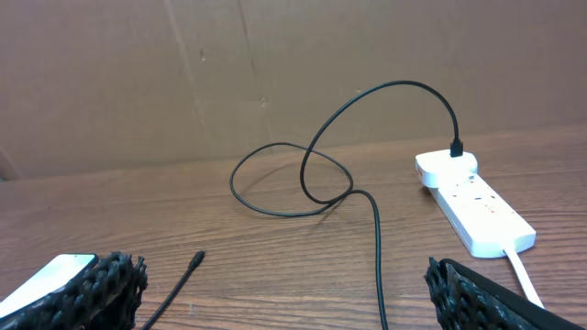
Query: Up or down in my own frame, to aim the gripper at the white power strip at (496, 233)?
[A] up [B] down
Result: [B]
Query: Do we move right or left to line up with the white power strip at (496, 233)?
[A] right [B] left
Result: [A]
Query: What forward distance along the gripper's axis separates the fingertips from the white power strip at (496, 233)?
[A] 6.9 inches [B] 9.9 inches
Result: [A]
